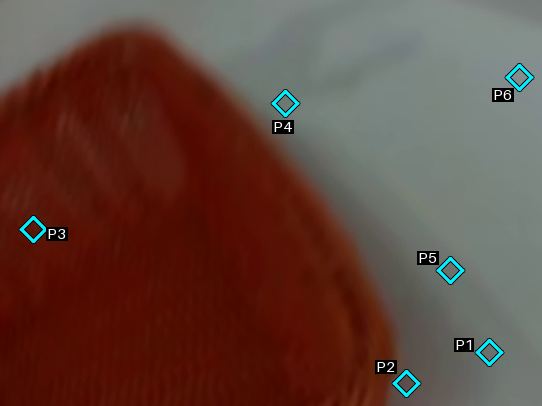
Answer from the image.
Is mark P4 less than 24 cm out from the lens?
No

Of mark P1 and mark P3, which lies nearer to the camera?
mark P1

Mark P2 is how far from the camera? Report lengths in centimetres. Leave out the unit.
38.7

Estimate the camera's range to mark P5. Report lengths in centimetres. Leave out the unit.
41.4

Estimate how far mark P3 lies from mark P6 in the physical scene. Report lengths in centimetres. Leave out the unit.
24.7

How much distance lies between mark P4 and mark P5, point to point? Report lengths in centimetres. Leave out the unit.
17.1

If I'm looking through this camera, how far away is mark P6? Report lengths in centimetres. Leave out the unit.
47.4

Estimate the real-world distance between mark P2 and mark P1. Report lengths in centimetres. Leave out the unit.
3.5

